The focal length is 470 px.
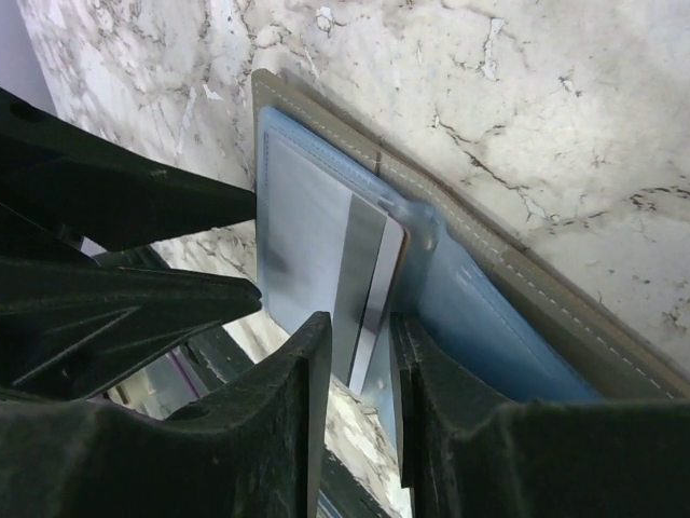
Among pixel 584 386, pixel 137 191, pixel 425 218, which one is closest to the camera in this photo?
pixel 584 386

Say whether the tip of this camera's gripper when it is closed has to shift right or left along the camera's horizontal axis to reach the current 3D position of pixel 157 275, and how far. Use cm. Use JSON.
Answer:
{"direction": "left", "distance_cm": 6.3}

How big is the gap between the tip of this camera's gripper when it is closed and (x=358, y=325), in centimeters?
1.0

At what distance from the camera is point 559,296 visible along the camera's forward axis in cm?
9.9

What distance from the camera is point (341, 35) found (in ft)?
0.428

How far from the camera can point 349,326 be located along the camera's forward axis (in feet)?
0.533

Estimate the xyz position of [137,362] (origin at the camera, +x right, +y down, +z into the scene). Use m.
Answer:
(-0.073, 0.036, 0.170)

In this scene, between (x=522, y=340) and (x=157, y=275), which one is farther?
(x=157, y=275)

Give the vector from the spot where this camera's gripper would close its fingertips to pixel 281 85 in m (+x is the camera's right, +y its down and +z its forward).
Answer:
(-0.027, -0.077, 0.008)

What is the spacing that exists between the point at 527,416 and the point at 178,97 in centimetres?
25.8

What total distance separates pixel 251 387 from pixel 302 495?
0.074 ft

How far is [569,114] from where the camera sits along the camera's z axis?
0.281 feet

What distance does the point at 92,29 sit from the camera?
13.22 inches

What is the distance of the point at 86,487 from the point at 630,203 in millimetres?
90

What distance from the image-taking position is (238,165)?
0.719ft

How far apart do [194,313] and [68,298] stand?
35mm

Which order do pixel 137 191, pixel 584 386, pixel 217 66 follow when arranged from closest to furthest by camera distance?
pixel 584 386 → pixel 137 191 → pixel 217 66

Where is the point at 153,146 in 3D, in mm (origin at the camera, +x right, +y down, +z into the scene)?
(-125, -74, 319)

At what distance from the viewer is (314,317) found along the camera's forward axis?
0.138 m

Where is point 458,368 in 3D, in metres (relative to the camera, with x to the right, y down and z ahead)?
(0.024, 0.023, 0.095)

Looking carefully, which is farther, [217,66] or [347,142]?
[217,66]

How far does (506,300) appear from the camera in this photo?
0.108m

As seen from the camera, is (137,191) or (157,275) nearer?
(157,275)

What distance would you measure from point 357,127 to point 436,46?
3.9cm

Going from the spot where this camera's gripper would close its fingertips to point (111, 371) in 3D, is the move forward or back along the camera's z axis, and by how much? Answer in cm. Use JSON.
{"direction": "forward", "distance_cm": 2.2}

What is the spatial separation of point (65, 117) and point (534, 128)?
23.89 inches

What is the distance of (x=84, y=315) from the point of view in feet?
0.497
